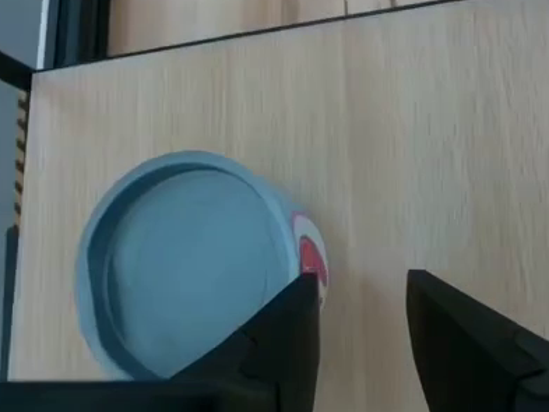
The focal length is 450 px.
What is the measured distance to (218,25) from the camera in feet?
0.76

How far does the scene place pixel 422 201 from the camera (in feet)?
0.45

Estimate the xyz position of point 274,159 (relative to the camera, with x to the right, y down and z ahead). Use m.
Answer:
(0.000, -0.016, 0.156)

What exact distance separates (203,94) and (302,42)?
4.1 cm

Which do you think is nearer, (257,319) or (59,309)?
(257,319)

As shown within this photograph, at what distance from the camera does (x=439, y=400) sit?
80mm

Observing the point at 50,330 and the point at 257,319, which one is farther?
the point at 50,330

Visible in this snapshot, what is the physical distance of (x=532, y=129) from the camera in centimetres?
12.8

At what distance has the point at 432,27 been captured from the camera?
14.4 centimetres

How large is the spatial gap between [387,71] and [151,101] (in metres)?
0.09

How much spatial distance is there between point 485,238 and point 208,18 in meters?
0.18

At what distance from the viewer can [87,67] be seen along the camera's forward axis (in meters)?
0.19

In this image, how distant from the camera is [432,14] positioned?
0.474 feet

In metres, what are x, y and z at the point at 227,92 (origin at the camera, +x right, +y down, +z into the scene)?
(-0.017, -0.041, 0.168)

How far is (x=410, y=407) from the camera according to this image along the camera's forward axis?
12.7cm

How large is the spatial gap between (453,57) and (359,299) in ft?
0.27

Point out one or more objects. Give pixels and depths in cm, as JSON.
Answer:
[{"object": "shelf", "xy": [468, 138], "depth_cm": 13.4}]

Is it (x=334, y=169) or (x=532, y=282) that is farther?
(x=334, y=169)
